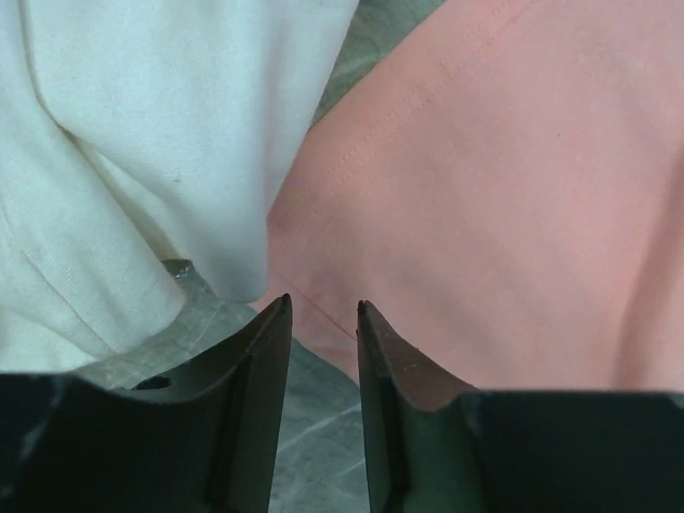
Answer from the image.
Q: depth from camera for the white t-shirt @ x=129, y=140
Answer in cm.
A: 8.3 cm
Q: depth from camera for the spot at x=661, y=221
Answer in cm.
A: 21.2 cm
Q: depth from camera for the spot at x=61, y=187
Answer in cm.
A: 9.0 cm
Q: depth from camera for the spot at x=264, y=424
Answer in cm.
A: 9.6 cm
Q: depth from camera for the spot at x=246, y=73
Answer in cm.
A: 7.9 cm
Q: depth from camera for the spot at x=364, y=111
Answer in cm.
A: 17.3 cm
